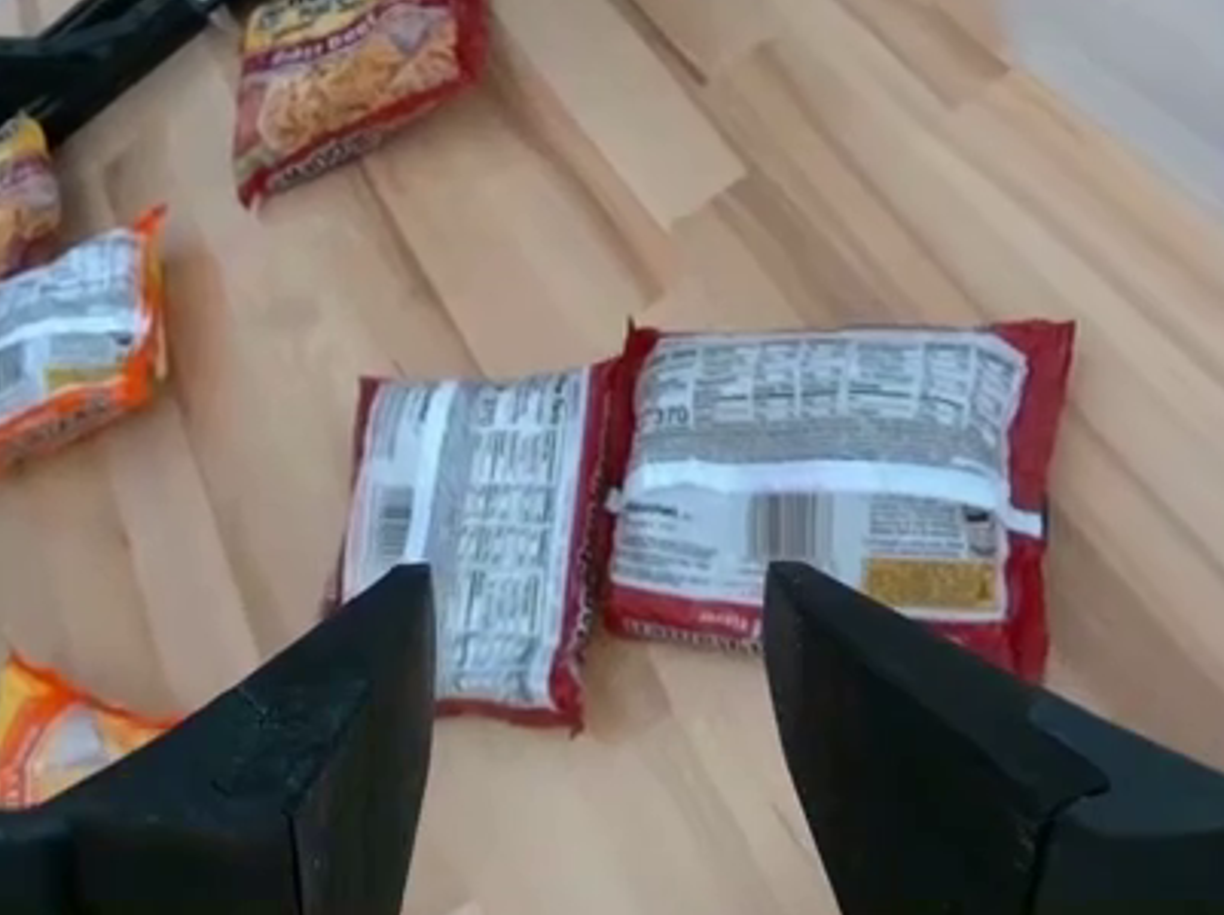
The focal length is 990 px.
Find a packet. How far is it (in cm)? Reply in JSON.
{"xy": [364, 47], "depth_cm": 46.3}
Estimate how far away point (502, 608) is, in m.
0.34
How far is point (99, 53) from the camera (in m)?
0.57
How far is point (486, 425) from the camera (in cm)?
36.4
